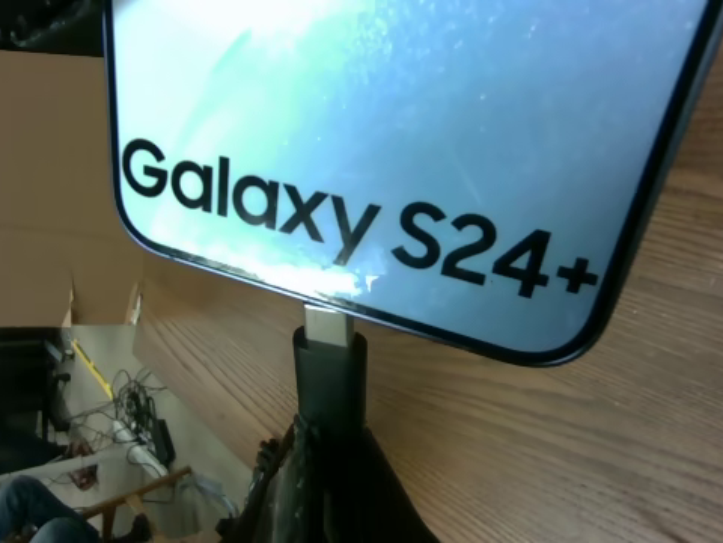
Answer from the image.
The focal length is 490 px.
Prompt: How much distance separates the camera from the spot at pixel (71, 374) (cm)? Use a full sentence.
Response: The distance between the lens and the spot at pixel (71, 374) is 265 cm.

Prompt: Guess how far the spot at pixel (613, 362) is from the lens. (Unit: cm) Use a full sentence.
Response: The spot at pixel (613, 362) appears at a camera distance of 34 cm.

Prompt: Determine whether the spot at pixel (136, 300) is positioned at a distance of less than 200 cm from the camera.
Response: yes

